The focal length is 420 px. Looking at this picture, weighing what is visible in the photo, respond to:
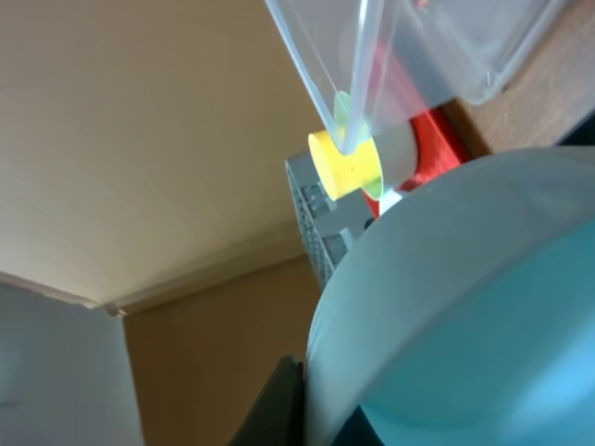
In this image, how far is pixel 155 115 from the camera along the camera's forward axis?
0.656 m

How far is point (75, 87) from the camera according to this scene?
562 mm

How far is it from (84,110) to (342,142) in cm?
49.1

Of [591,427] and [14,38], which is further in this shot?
[14,38]

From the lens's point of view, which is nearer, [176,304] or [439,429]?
[439,429]

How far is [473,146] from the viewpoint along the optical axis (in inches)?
12.38

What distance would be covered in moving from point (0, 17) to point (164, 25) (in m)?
0.171

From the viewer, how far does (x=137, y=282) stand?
46.90 inches

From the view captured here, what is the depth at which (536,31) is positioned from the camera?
0.678 feet

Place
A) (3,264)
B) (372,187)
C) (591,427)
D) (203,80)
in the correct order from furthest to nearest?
(3,264) → (203,80) → (372,187) → (591,427)

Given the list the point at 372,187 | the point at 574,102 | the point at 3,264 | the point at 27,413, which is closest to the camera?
the point at 574,102

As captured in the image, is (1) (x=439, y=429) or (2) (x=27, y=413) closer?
(1) (x=439, y=429)

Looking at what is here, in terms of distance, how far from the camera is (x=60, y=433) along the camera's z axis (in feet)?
8.708

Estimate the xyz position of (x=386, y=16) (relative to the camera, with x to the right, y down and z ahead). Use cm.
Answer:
(3.3, -7.6, 15.2)

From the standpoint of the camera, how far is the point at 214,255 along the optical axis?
120.1 cm

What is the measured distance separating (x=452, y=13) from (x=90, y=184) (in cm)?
68.0

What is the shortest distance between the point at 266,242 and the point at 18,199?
64.8 cm

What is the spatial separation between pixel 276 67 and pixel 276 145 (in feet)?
0.645

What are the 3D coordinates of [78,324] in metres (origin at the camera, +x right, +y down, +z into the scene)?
(-1.489, 0.689, 2.865)

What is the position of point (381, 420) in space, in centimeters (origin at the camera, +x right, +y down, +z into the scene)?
(2.4, 5.6, 11.9)

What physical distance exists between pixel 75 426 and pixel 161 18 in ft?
9.546

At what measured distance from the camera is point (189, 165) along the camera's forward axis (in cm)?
79.6

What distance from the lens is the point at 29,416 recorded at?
272.1 cm
